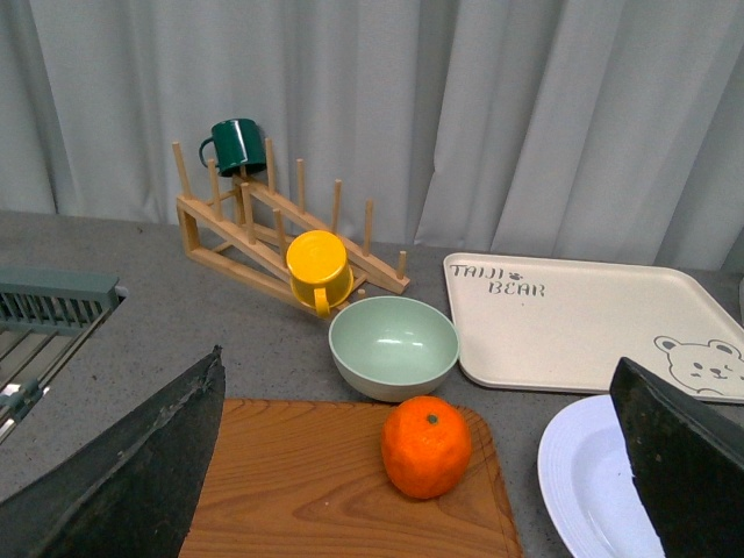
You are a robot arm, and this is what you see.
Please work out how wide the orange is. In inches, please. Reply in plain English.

Around 2.9 inches across.

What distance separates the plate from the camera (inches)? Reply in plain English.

About 15.7 inches.

